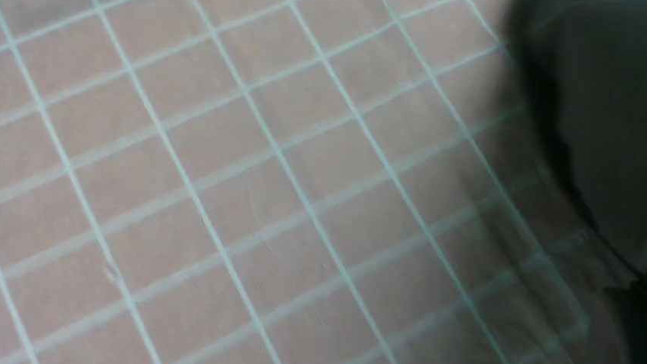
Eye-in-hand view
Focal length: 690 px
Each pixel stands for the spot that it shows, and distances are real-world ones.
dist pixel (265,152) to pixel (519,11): 0.17 m
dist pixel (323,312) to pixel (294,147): 0.09 m
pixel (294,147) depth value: 0.37 m
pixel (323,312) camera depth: 0.34 m
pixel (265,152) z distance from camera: 0.37 m
